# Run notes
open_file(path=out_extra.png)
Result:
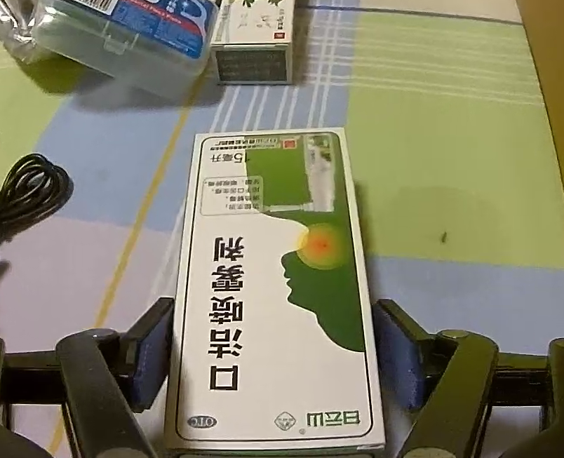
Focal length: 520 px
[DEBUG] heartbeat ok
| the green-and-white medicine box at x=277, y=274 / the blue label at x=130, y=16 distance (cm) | 14.8 |
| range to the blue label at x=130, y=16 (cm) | 21.5 |
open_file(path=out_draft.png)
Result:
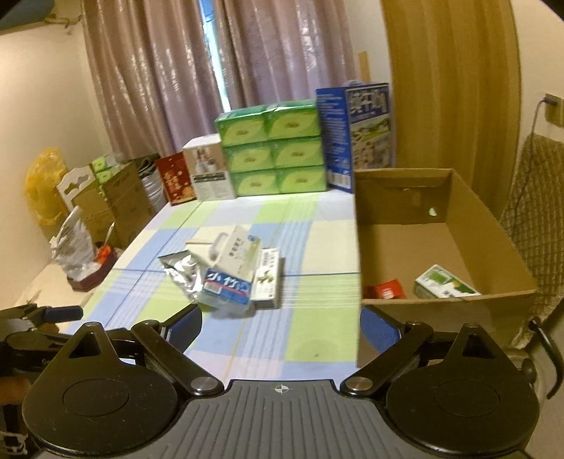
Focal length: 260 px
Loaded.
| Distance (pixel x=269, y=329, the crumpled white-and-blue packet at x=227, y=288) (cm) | 9.1 |
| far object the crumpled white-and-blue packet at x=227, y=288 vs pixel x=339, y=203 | pixel x=339, y=203 |
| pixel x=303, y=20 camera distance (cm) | 107.3 |
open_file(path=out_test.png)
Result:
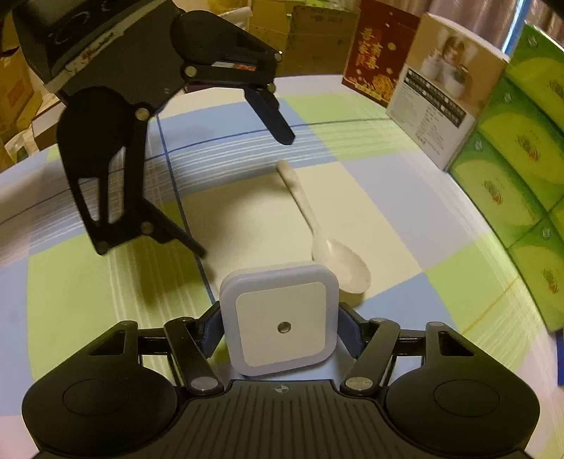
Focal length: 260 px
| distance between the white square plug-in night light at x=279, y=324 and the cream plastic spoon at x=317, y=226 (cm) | 10.9 |
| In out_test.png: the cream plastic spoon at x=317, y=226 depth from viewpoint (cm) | 21.5 |
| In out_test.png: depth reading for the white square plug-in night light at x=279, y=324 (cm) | 12.5 |
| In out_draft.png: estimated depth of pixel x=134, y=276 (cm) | 54.8 |
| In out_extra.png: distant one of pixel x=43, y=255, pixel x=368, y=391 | pixel x=43, y=255 |
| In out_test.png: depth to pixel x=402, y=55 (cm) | 27.0 |
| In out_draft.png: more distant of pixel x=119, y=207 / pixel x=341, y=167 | pixel x=119, y=207 |
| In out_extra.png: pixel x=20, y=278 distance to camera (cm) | 19.1 |
